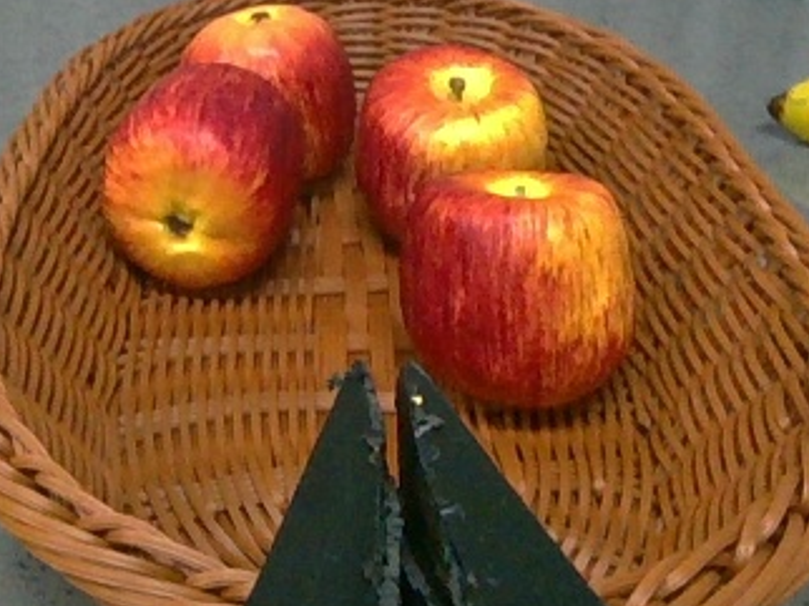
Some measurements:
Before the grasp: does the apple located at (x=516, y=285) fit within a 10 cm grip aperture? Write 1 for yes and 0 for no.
1

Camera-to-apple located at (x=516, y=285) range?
26.2 cm

